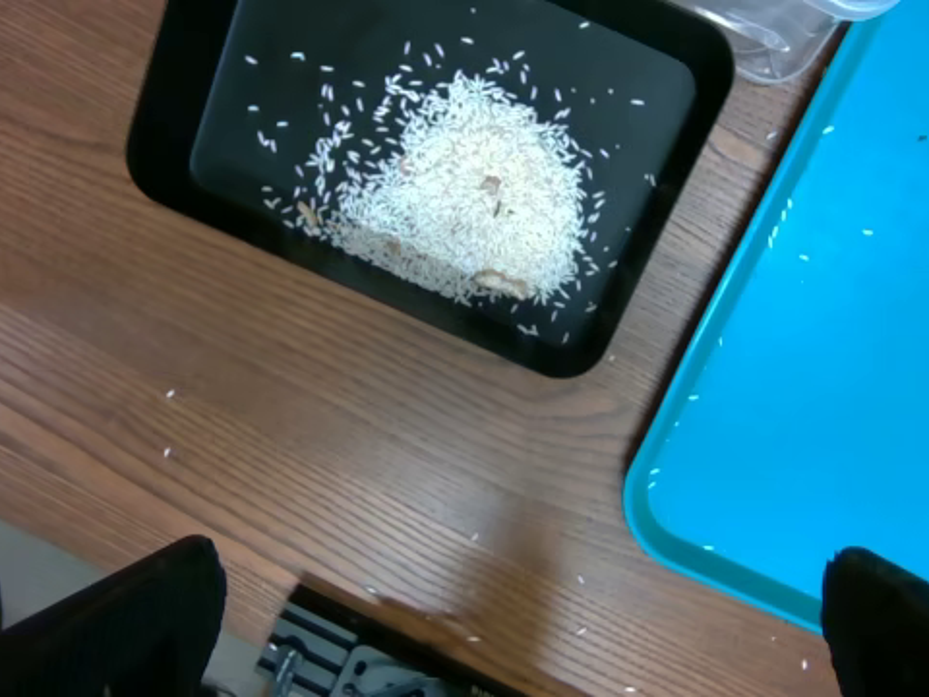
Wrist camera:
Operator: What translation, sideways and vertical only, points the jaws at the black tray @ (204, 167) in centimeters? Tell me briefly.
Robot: It needs 18.4 cm left and 1.0 cm up.
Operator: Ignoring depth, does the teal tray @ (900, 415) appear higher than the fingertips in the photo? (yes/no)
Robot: Yes.
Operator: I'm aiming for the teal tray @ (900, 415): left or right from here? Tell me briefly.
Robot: Hmm, right.
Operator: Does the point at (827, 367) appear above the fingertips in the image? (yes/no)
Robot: Yes.
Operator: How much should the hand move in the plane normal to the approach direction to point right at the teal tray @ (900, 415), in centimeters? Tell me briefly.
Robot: Shift 21.1 cm right and 11.6 cm down.
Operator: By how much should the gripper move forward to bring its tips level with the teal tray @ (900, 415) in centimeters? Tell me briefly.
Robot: 23.1 cm or so.
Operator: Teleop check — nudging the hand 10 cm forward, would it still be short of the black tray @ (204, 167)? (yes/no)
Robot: Yes.
